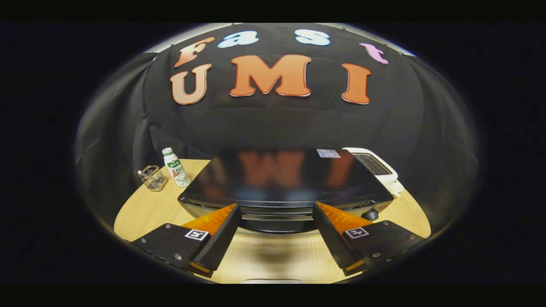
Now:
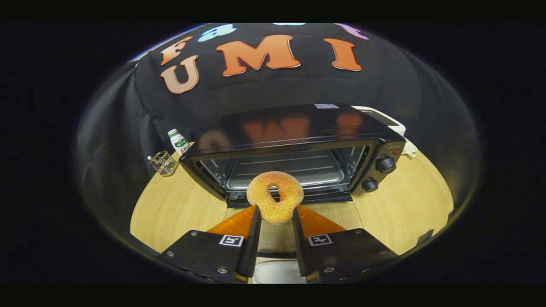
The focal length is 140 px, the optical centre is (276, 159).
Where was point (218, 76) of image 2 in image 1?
[225, 94]
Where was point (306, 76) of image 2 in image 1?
[312, 107]
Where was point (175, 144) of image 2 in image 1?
[167, 163]
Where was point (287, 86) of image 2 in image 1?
[291, 117]
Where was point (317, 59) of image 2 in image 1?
[328, 88]
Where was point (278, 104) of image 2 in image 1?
[278, 134]
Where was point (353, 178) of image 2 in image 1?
hidden
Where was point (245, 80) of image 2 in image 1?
[250, 103]
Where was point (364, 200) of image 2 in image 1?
hidden
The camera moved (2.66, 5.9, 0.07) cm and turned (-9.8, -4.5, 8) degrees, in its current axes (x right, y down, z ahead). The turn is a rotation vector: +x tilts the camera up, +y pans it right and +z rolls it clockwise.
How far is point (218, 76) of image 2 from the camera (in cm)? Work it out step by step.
In image 1: (225, 94)
Lens distortion: too large to triangulate
Depth ~ 57.7 cm
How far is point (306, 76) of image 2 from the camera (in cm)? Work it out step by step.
In image 1: (312, 107)
Lens distortion: too large to triangulate
Depth ~ 57.0 cm
